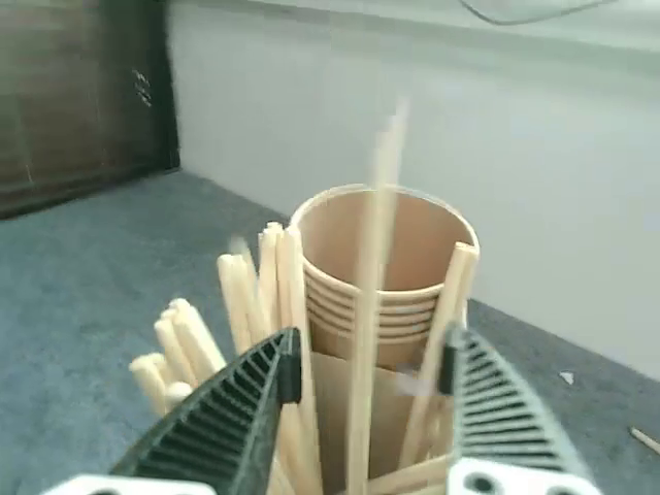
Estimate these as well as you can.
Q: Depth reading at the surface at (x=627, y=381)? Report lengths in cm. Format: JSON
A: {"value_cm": 38.5}
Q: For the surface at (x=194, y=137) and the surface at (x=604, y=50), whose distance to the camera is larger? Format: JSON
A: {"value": "surface at (x=194, y=137)"}
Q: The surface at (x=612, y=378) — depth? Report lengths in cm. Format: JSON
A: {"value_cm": 38.6}
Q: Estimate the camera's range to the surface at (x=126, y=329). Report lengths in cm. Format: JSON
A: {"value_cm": 39.9}
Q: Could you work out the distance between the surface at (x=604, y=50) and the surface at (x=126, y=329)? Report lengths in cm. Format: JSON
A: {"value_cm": 42.5}
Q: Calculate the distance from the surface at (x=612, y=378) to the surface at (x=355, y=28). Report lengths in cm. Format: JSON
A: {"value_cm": 37.6}
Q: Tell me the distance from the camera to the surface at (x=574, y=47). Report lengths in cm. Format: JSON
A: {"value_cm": 32.6}
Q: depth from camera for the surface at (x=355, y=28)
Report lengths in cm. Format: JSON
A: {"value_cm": 42.5}
